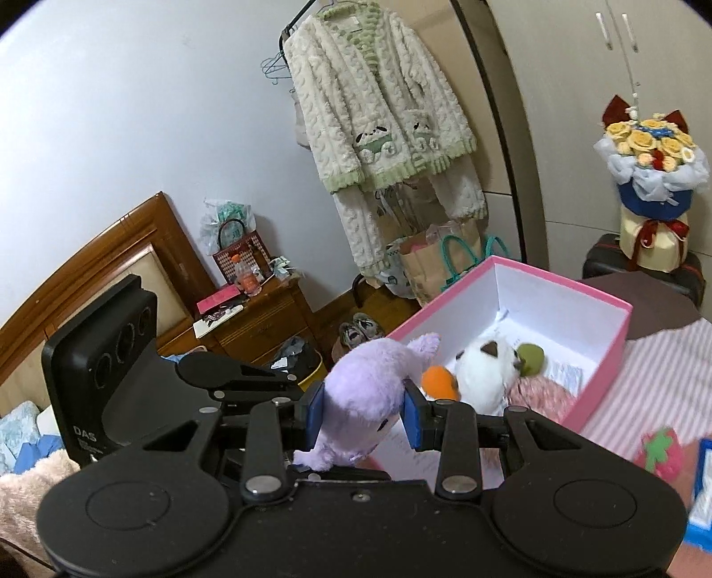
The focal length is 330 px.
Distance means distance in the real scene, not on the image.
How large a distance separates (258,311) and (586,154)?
1251mm

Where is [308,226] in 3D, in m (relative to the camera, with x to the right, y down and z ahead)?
(-0.259, -0.440, 1.607)

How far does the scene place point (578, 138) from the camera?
0.683 meters

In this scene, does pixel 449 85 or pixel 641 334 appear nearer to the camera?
pixel 641 334

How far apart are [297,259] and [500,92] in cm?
121.0

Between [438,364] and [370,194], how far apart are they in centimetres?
83.4

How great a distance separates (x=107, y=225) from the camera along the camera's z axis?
3.695ft

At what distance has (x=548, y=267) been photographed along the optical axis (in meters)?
1.162

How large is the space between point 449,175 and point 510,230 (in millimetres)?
340

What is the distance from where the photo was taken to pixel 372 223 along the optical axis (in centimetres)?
110.6

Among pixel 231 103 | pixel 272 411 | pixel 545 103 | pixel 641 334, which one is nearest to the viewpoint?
pixel 272 411

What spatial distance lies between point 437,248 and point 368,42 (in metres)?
0.781

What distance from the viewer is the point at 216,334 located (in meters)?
1.191

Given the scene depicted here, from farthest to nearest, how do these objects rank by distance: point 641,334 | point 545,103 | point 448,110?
point 448,110 > point 545,103 > point 641,334

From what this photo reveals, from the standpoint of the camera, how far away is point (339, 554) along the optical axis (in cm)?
4.0

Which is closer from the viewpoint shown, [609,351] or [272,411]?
[272,411]

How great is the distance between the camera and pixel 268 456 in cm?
6.7

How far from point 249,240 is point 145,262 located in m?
0.478

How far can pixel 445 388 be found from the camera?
0.386 metres

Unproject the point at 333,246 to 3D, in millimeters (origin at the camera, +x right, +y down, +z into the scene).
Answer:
(-141, -359, 1712)

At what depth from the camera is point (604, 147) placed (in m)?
0.476

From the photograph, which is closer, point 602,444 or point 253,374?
point 253,374

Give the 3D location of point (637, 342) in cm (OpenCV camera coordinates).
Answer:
(37.3, 3.7, 32.8)
